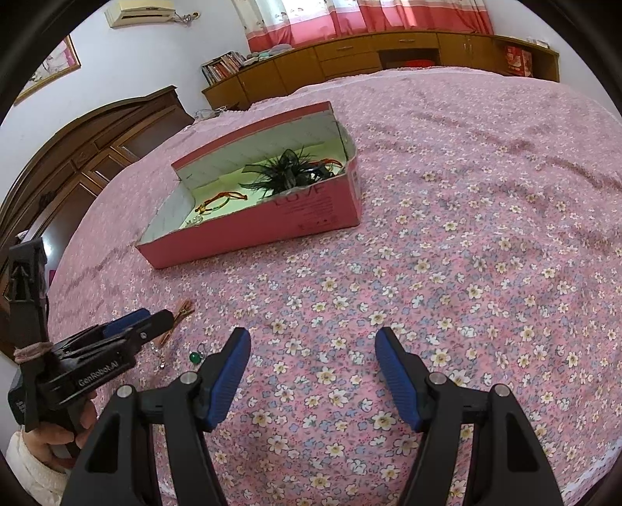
Question: Depth reading at the spot at pixel [348, 444]?
Answer: 4.0 inches

Question: Does the spot at pixel [207, 91] or the spot at pixel [366, 197] sit farther from the camera?
Answer: the spot at pixel [207, 91]

Question: nearer the camera? the spot at pixel [269, 153] or the spot at pixel [198, 299]
Answer: the spot at pixel [198, 299]

Question: how far away is the spot at pixel [315, 250] from the camera in this shot
Answer: 8.1 inches

Question: What's the 3D distance the spot at pixel [348, 444] to the spot at pixel [207, 91]?
Answer: 103.6 inches

Question: distance from camera to the spot at pixel [353, 225]?
Answer: 8.2 inches

Question: Q: distance between the spot at pixel [198, 299] and the spot at pixel [366, 197]?
Answer: 7.7 inches

